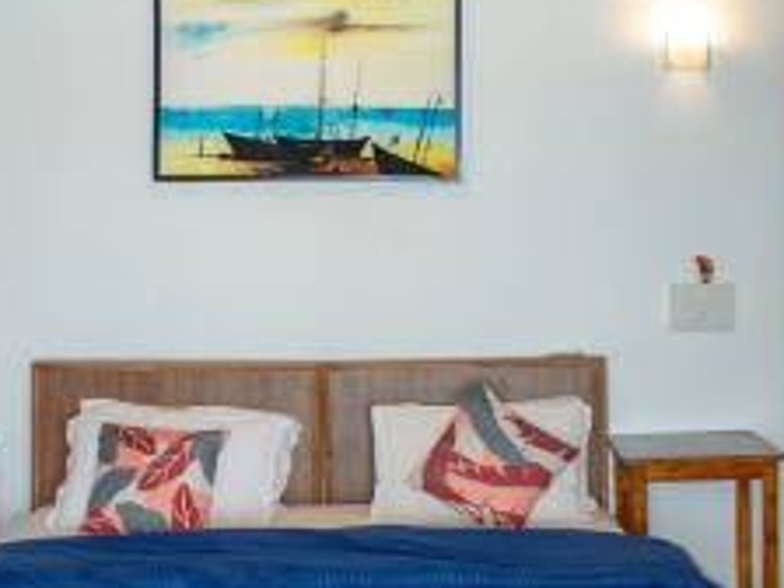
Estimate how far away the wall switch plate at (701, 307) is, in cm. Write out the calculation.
Edges: (668, 307), (735, 307)
Real size ~ 21.6 cm
Size in the image = 735 - 668 = 67 px
Focal length ~ 1440 px
Distance from the camera = focal length * real size / size in the image = 1440 * 21.6 / 67 = 464.2 cm
